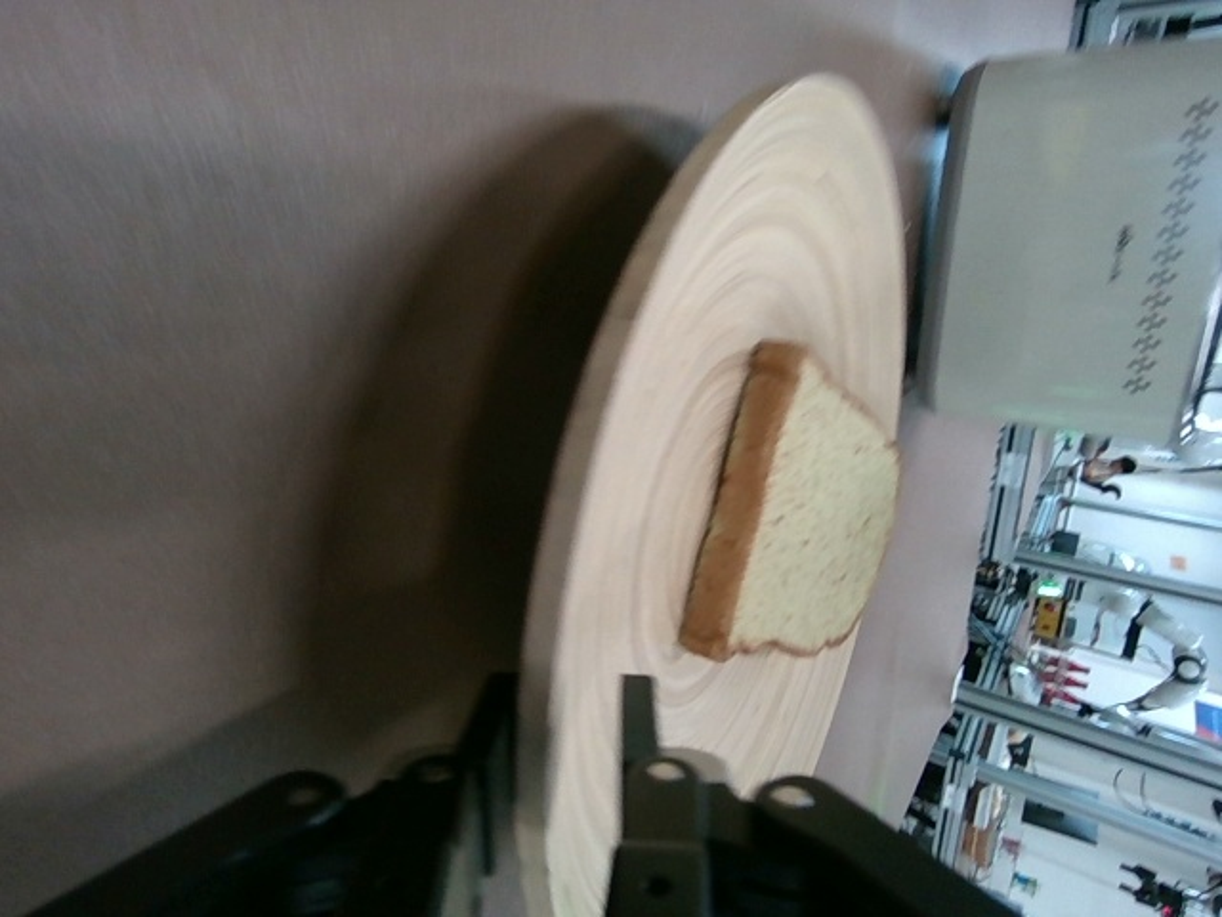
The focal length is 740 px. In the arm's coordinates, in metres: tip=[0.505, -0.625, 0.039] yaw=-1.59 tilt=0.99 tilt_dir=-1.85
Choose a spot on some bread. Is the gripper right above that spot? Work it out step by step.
Bread: at (804, 507)
Where the gripper would land: (562, 743)
Offset right in the image ≈ 0.150 m
Offset up in the image ≈ 0.008 m
Image right, in the arm's axes = (cos(yaw), sin(yaw)) = (cos(-1.59), sin(-1.59)) = (-0.019, -1.000)
Image up, in the arm's axes = (-sin(yaw), cos(yaw)) = (1.000, -0.019)
Move = offset right · image right + offset up · image up = 0.150 · (-0.019, -1.000) + 0.008 · (1.000, -0.019) = (0.005, -0.150) m
New position = tip + move = (0.505, -0.625) + (0.005, -0.150) = (0.510, -0.775) m
Distance to move = √(0.005² + (-0.150)²) = 0.150 m
Lined up (within 0.02 m)? 0.150 ≥ 0.02, so no
